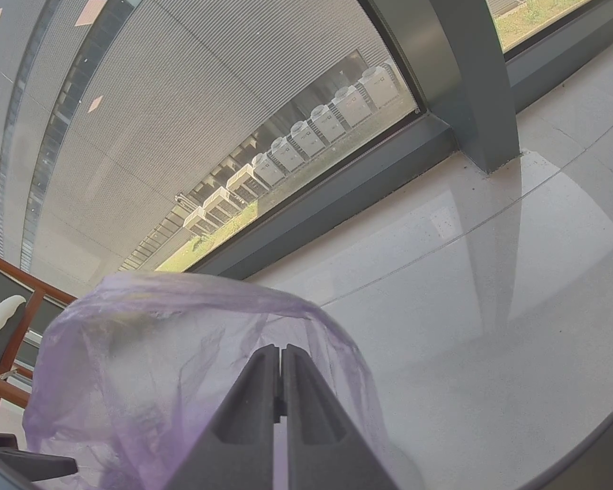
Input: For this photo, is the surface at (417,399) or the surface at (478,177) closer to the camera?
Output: Should be the surface at (417,399).
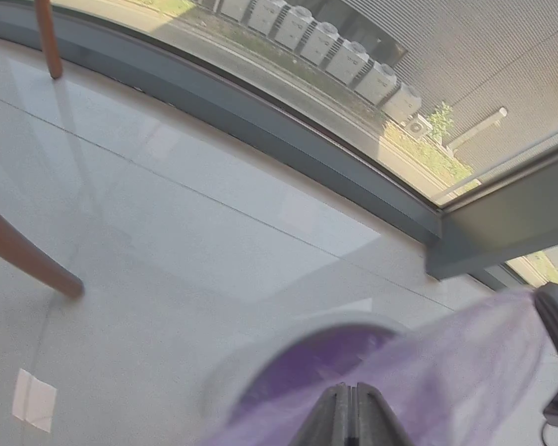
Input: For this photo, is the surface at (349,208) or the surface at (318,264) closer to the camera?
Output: Should be the surface at (318,264).
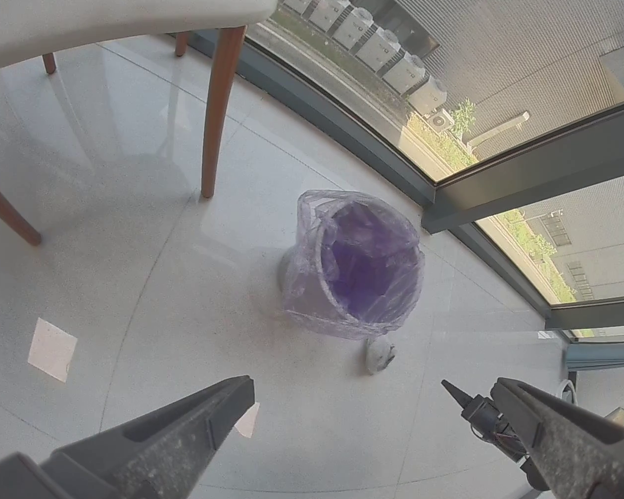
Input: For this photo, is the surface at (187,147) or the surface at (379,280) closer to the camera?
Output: Should be the surface at (379,280).
